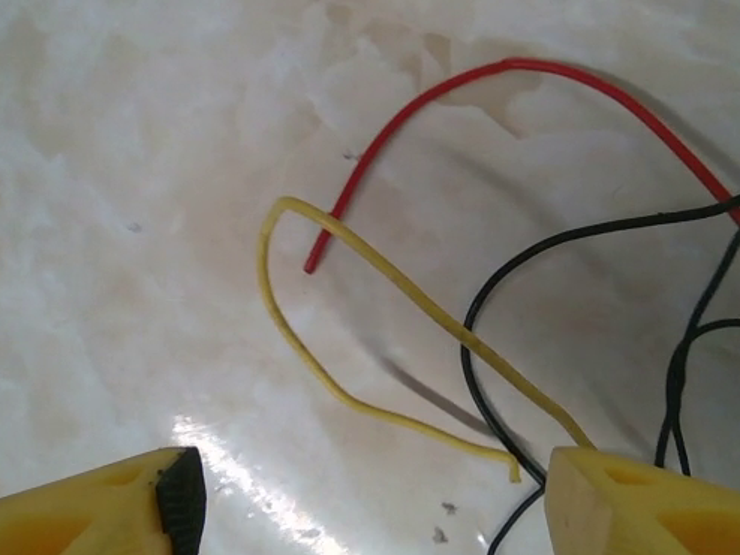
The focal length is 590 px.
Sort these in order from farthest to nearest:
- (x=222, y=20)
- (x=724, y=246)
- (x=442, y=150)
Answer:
(x=222, y=20), (x=442, y=150), (x=724, y=246)

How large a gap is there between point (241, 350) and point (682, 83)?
15.5cm

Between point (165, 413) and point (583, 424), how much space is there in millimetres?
132

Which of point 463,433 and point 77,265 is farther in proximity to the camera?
point 77,265

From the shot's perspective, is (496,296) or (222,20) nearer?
(496,296)

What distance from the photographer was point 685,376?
158mm

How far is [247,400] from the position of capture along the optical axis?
0.625 ft

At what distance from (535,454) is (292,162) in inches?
4.58

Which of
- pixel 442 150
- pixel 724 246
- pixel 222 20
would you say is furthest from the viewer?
pixel 222 20

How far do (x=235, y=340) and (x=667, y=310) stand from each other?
0.130 metres

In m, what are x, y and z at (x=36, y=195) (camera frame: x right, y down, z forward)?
(-0.126, -0.031, 0.220)

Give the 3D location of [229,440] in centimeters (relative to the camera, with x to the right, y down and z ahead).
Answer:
(-4.5, 5.2, 19.1)

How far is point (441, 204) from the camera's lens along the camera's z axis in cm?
17.9

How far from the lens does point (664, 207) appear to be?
6.42 inches

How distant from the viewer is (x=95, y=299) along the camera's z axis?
0.209 m

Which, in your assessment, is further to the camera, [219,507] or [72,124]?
[72,124]

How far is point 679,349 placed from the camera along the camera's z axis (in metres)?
0.159

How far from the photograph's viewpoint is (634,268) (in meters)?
0.164

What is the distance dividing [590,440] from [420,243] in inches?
2.90

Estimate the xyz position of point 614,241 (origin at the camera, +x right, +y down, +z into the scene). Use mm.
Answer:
(69, -10, 166)

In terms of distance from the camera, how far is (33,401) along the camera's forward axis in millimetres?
212

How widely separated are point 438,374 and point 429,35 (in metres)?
0.106

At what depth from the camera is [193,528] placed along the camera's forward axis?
93mm
